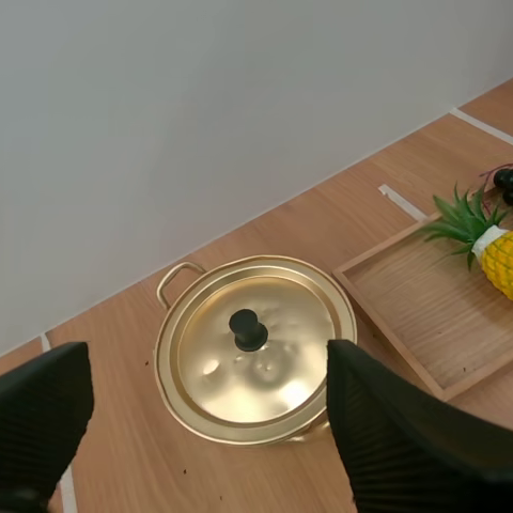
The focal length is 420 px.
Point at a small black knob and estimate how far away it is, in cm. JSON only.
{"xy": [250, 333], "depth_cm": 31.8}
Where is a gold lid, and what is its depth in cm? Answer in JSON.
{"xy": [241, 357], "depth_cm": 32.9}
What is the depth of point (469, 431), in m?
0.065
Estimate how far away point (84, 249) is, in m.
0.458
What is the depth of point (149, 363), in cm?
44.0
